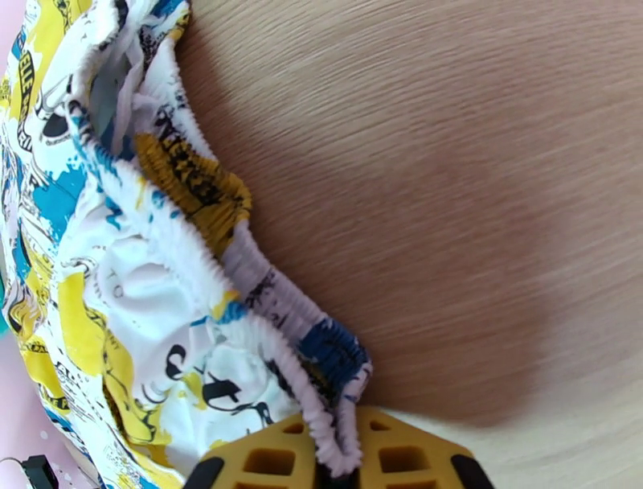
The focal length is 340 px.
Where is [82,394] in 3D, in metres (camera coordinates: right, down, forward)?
(-0.171, 0.096, 0.162)

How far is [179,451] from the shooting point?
128mm

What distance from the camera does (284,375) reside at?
7.4 cm

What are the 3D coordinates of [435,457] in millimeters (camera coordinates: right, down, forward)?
(22, 44, 61)

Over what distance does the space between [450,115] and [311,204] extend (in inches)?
1.70

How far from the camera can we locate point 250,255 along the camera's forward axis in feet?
0.305

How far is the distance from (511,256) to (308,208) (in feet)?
0.179

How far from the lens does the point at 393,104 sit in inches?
2.99

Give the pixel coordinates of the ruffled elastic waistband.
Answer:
[265, 322]

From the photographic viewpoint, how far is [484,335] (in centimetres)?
8.0

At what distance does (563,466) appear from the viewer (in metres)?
0.076

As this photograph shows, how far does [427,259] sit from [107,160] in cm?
9.3

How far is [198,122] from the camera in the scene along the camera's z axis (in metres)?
0.100

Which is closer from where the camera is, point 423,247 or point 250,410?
point 423,247

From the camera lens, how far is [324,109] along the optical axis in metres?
0.083

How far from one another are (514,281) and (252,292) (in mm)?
70
